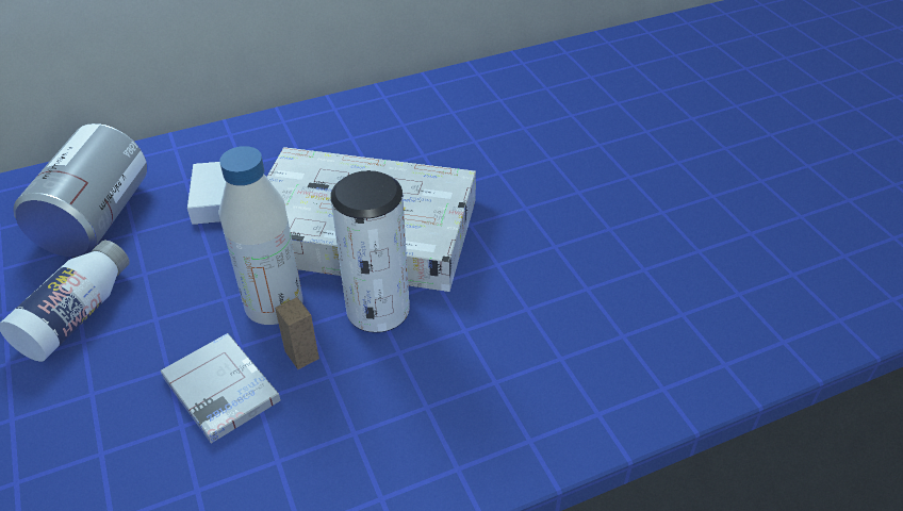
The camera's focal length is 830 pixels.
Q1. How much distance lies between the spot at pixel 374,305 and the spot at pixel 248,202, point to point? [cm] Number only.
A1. 12.7

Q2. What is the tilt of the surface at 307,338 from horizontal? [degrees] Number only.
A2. 90

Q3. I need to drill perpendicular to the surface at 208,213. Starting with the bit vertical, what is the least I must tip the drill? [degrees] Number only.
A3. 90

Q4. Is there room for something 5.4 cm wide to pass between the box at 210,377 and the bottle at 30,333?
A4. yes

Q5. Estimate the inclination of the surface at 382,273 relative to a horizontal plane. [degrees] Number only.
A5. 90

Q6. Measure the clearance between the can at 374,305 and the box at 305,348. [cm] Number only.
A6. 3.9

